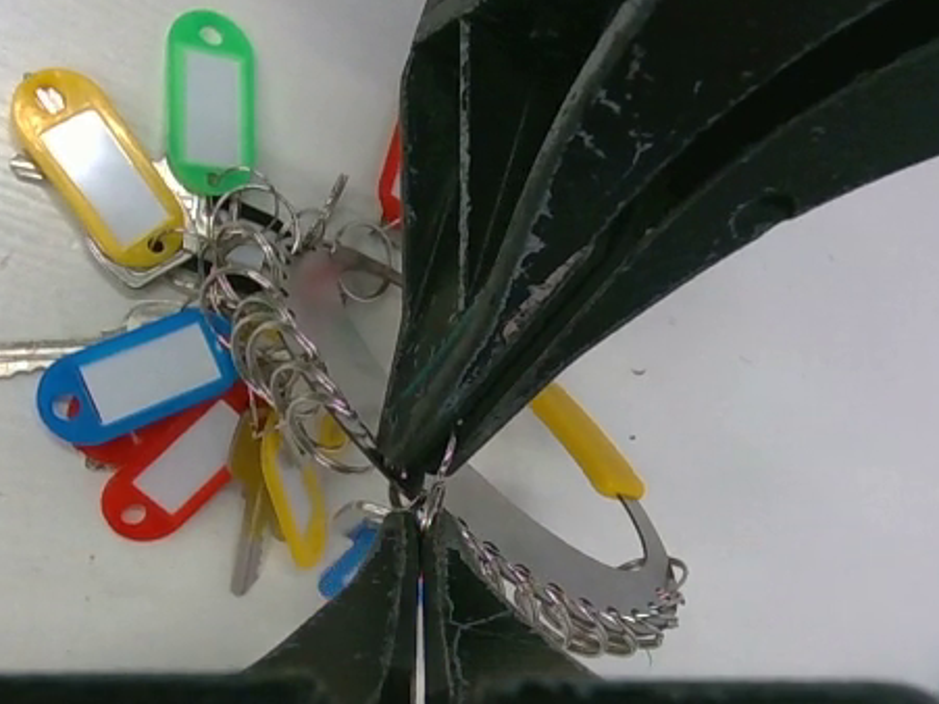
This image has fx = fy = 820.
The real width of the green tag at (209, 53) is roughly 22 millimeters.
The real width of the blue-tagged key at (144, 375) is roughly 22 millimeters.
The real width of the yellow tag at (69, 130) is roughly 22 millimeters.
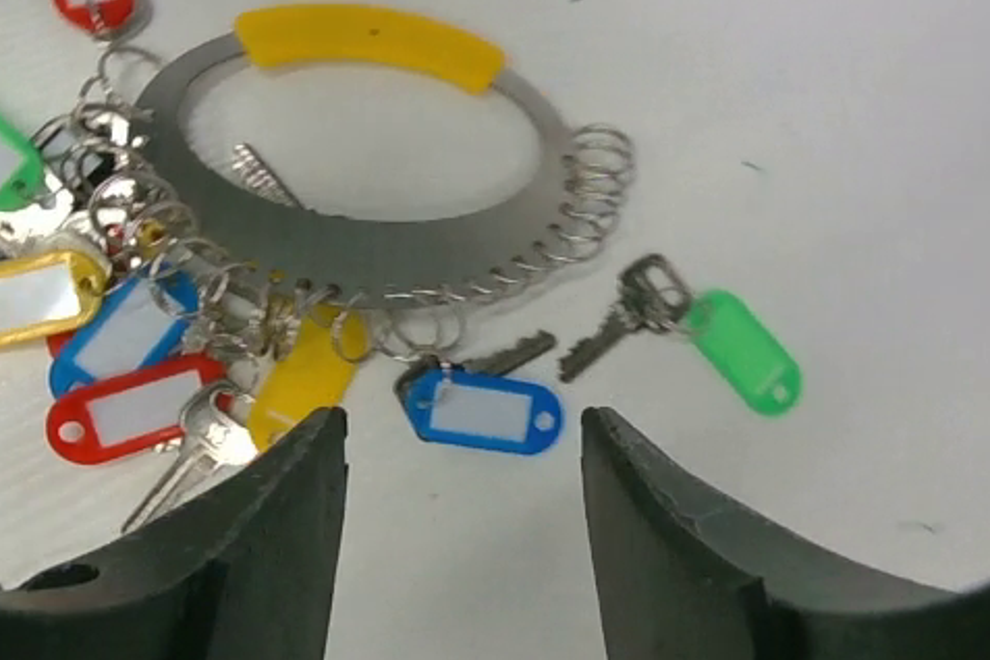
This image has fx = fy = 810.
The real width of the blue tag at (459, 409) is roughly 21 millimeters.
